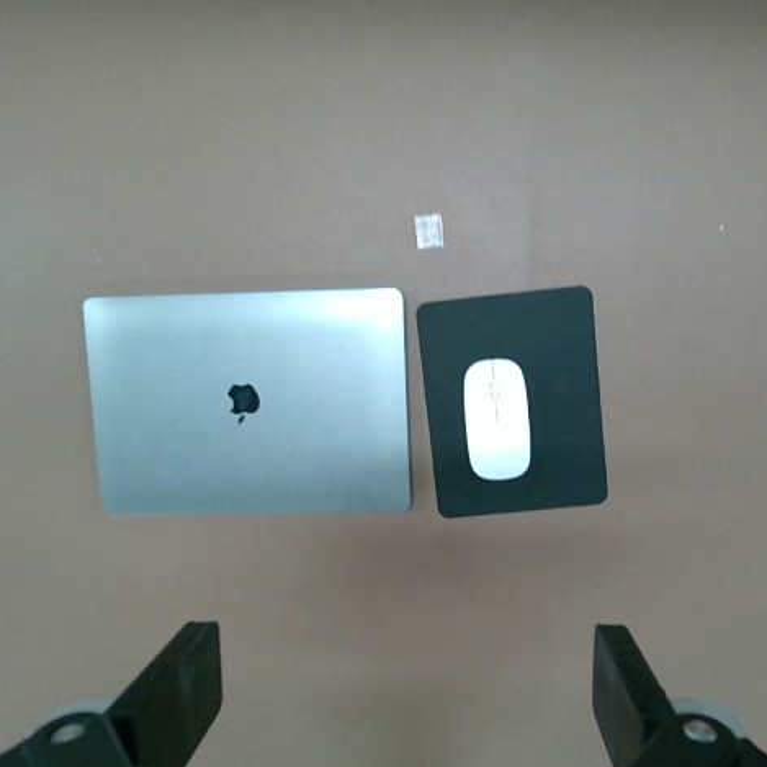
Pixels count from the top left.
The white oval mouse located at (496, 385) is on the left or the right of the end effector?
Right, as far as I can tell.
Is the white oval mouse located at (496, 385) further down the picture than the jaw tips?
No.
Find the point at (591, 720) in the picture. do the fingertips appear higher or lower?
In the picture, the fingertips appear higher than the point at (591, 720).
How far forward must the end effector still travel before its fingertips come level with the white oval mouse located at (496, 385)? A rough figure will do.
43 centimetres forward.
